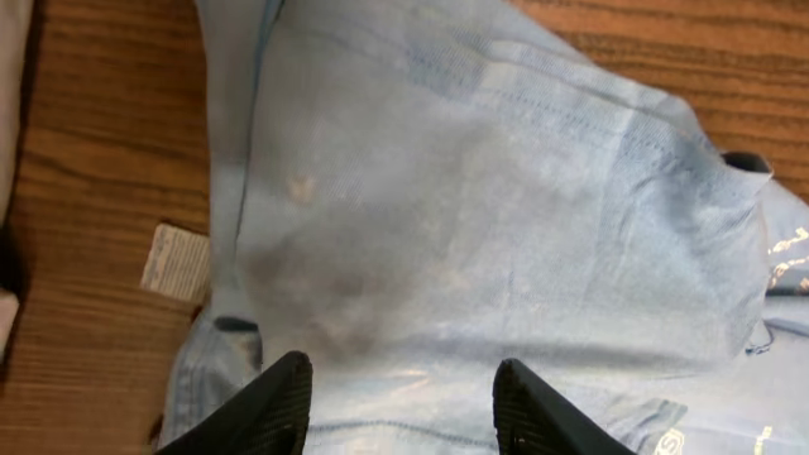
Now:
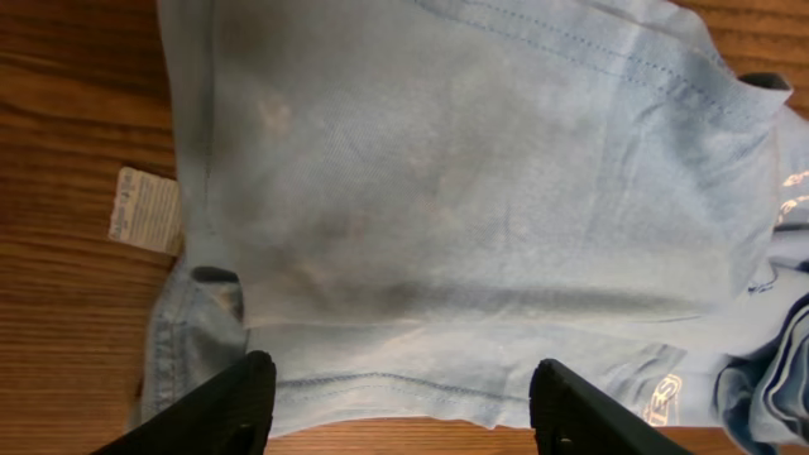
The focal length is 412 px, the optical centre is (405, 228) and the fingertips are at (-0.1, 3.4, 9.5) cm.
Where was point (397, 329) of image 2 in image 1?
[404, 379]
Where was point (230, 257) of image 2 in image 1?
[252, 309]
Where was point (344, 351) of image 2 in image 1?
[353, 400]
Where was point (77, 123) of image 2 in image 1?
[123, 184]
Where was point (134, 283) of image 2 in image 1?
[159, 329]
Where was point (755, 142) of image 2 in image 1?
[742, 215]
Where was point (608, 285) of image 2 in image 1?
[608, 342]
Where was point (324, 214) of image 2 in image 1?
[341, 274]
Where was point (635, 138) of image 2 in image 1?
[630, 207]
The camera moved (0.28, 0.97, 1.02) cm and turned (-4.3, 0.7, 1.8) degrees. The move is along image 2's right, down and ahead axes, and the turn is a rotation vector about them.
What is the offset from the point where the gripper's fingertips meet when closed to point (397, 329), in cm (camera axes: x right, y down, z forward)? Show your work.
Match in image 1: (404, 379)
Lens distortion: small
With the camera's turn undone = (404, 379) rotated by (4.3, -0.7, -1.8) degrees = (403, 345)
Disparity in y = 345 - 329 = 16 px
Pixels from centre = 345 - 228 = 117 px
Depth = (focal length * move down - pixels from centre * move ahead) / disparity = (412 * 0.97 - 117 * 1.02) / 16 = (399.64 - 119.34) / 16 = 280.3 / 16 = 17.5 cm
Right of the camera = (x - centre x) * depth / focal length = (397 - 405) * 17.5 / 412 = -0.3 cm
Down from the camera = (y - centre y) * depth / focal length = (329 - 228) * 17.5 / 412 = 4.3 cm
From the fingertips = (right, down, depth) - fingertips = (-0.3, 4.3, 17.5) - (-0.1, 3.4, 9.5) = (-0.2, 0.9, 8.0) cm
Is that point where the fingertips would close? no
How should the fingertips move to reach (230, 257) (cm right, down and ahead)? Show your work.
Match in image 1: (252, 309)
Lens distortion: small
With the camera's turn undone = (252, 309) rotated by (4.3, -0.7, -1.8) degrees = (250, 282)
Disparity in y = 282 - 257 = 25 px
Pixels from centre = 282 - 228 = 54 px
Depth = (focal length * move down - pixels from centre * move ahead) / disparity = (412 * 0.97 - 54 * 1.02) / 25 = (399.64 - 55.08) / 25 = 344.56 / 25 = 13.8 cm
Right of the camera = (x - centre x) * depth / focal length = (230 - 405) * 13.8 / 412 = -5.9 cm
Down from the camera = (y - centre y) * depth / focal length = (257 - 228) * 13.8 / 412 = 1.0 cm
From the fingertips = (right, down, depth) - fingertips = (-5.9, 1.0, 13.8) - (-0.1, 3.4, 9.5) = (-5.8, -2.4, 4.3) cm
Is that point where the fingertips would close? no
